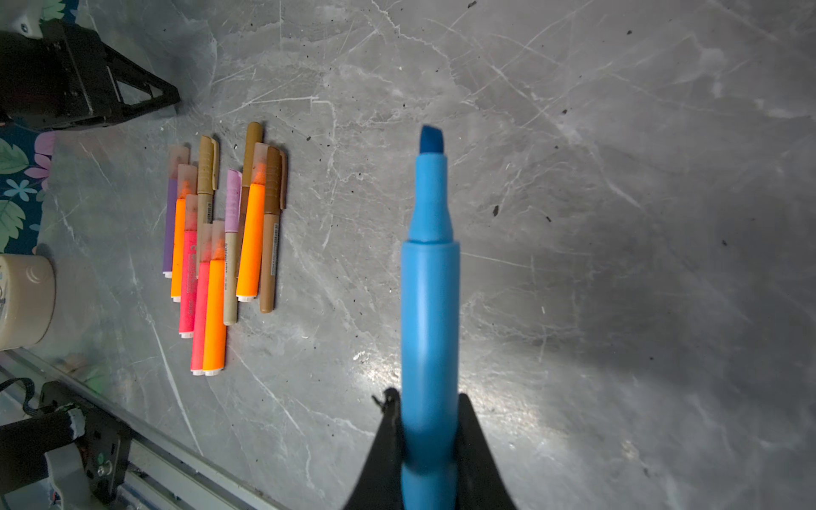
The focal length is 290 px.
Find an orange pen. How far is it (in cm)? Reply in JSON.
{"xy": [253, 227], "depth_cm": 25.3}
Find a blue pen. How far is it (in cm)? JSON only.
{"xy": [429, 248], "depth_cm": 6.6}
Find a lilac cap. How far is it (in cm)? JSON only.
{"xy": [233, 176], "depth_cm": 27.1}
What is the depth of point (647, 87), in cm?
16.1
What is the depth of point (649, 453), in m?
0.15
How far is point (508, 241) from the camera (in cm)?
18.3
